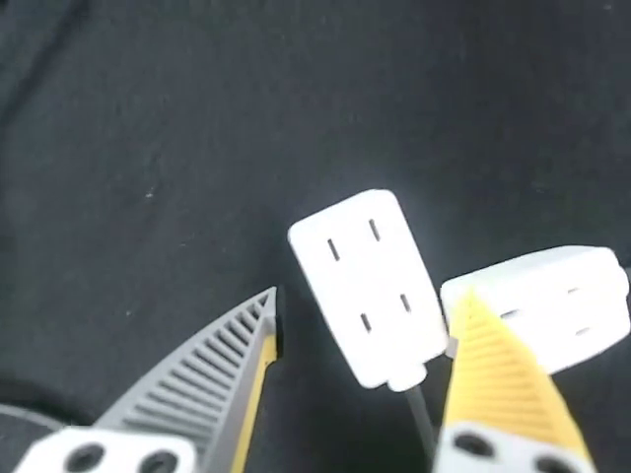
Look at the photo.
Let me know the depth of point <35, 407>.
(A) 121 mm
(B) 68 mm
(A) 121 mm
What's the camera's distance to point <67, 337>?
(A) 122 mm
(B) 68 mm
(A) 122 mm
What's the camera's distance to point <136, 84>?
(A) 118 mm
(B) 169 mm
(A) 118 mm
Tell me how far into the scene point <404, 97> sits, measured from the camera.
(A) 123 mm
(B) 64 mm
(A) 123 mm
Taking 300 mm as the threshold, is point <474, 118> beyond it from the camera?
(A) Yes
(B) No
(B) No
